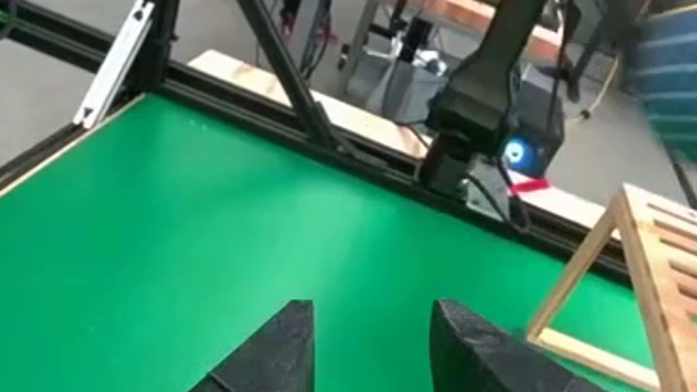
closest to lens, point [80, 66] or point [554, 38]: point [80, 66]
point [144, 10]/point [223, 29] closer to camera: point [144, 10]
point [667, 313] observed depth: 348 millimeters
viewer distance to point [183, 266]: 501 millimeters
